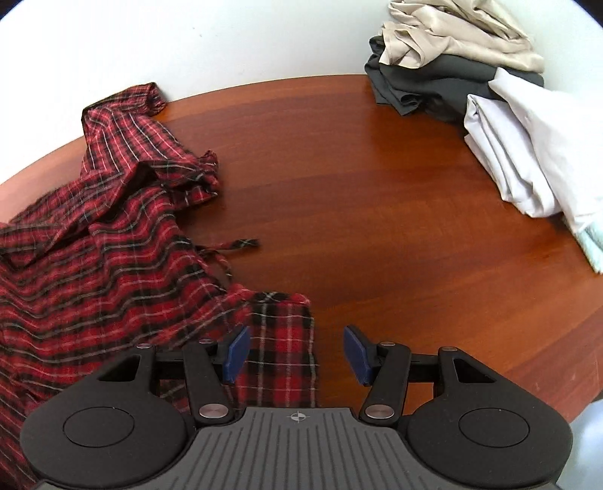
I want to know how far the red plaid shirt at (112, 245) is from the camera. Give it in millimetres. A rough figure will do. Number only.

249

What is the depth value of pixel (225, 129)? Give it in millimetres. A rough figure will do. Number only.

396

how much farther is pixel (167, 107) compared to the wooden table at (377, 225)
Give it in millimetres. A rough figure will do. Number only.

202

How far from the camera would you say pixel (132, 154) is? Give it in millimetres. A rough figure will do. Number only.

360

